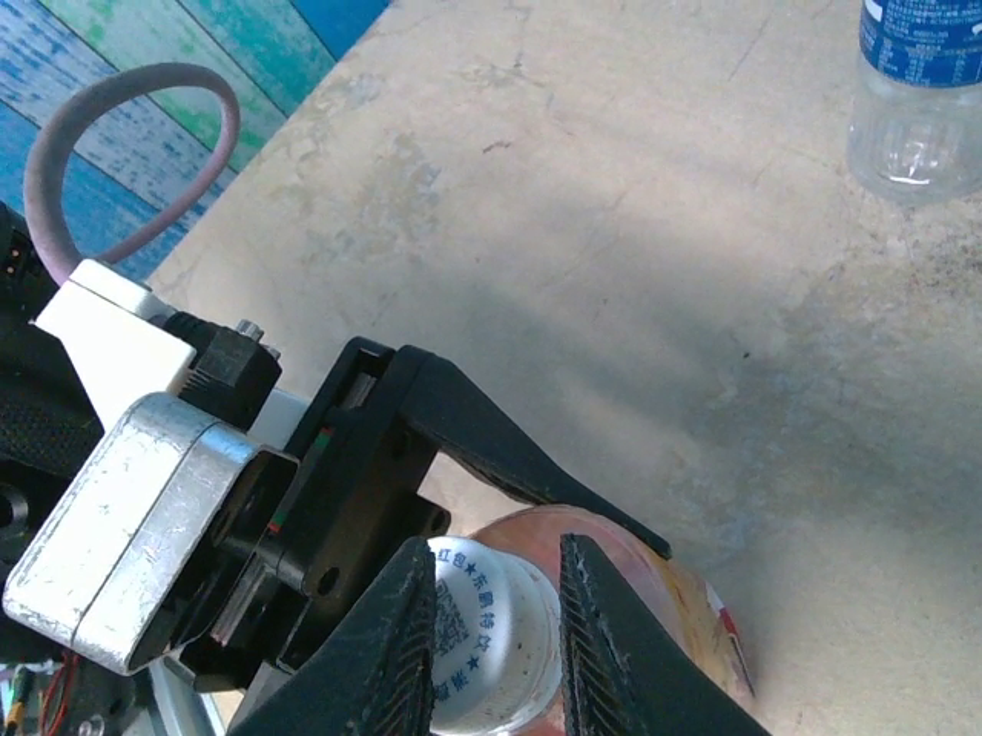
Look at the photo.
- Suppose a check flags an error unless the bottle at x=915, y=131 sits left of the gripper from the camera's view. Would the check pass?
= no
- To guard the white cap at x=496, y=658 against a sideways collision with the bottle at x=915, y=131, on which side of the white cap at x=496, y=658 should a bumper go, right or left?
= right
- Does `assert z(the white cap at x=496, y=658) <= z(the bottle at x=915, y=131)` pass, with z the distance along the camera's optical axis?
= yes
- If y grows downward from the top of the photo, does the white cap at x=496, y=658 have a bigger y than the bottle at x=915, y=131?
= yes
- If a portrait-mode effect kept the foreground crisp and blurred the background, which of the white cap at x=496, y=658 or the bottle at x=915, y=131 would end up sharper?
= the white cap
